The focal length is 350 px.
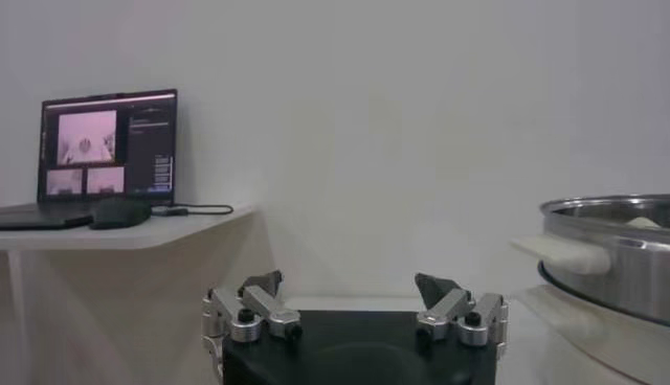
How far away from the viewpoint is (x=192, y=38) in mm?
762

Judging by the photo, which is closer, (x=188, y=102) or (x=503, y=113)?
(x=503, y=113)

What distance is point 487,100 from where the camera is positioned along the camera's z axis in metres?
0.658

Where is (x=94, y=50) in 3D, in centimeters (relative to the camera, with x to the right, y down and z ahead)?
(-57.5, -34.0, 80.9)

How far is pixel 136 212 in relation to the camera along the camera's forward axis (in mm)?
511

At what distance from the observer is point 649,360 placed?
26.5 centimetres

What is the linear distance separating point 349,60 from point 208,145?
35.8cm

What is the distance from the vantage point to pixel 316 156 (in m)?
0.722

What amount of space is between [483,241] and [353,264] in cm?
26.2

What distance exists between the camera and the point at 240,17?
0.740 m

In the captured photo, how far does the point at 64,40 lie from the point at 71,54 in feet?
0.133

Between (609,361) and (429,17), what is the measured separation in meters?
0.620

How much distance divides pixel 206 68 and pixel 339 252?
498mm

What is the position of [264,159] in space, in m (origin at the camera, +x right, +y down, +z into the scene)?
(-0.156, -0.074, 0.743)

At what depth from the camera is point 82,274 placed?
33.15 inches

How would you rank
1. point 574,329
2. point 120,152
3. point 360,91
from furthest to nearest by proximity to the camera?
point 120,152 → point 360,91 → point 574,329

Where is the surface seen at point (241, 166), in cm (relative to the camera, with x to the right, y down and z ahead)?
(-20.9, -5.9, 75.4)

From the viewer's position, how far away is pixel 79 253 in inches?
32.99

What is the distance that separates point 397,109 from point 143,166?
0.556 meters

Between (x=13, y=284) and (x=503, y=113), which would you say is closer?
(x=503, y=113)

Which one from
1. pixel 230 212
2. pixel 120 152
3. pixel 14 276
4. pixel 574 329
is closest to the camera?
pixel 574 329

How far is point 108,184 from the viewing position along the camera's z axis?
760mm

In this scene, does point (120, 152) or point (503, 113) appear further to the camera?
point (120, 152)
